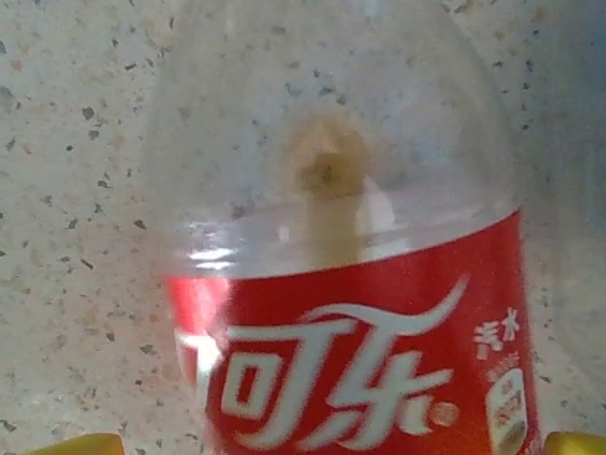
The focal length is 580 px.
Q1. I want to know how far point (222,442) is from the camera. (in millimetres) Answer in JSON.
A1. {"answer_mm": 84}

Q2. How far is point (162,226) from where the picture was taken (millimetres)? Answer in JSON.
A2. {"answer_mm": 132}

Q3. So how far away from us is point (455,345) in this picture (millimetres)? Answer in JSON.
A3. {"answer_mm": 76}

